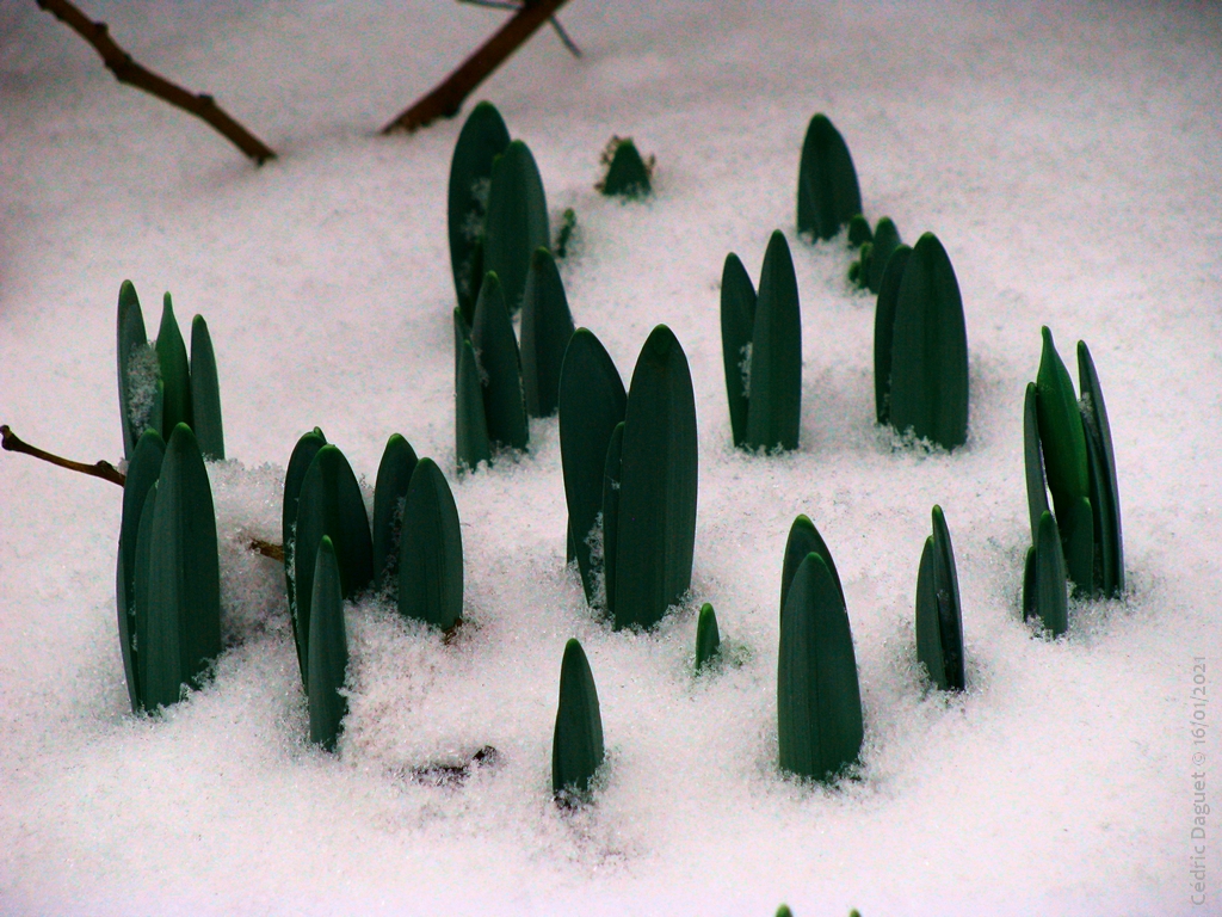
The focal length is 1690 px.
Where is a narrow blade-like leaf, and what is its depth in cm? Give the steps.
Pixel: (656, 485)
Edge pixels: (647, 626), (666, 327)
Span in the image = sqrt((666 - 647)^2 + (626 - 327)^2) = 300 px
Actual span: about 7.0 cm
Depth = focal length * actual span / span in the image = 1690 * 7.0 / 300 = 39.4 cm
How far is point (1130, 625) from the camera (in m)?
0.41
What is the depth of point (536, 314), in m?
0.48
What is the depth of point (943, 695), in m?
0.39
